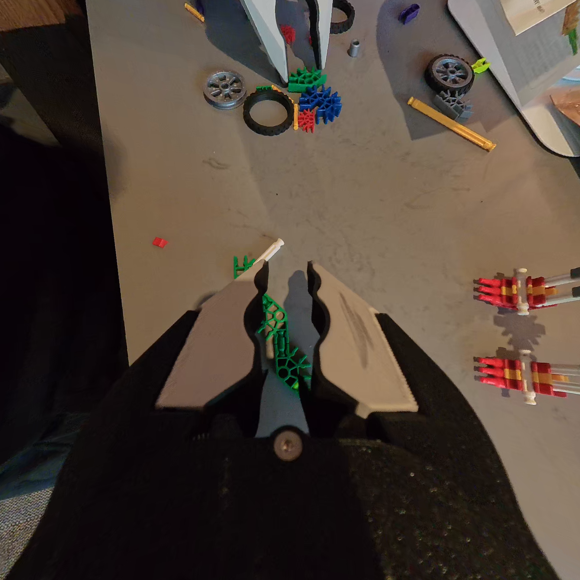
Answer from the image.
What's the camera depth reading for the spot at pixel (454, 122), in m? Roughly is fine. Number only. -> 0.22
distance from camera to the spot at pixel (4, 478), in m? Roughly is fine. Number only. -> 0.23
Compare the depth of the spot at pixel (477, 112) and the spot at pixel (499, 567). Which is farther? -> spot at pixel (477, 112)
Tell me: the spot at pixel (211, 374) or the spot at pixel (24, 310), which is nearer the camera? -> spot at pixel (211, 374)
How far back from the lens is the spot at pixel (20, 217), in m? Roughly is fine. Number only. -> 0.19
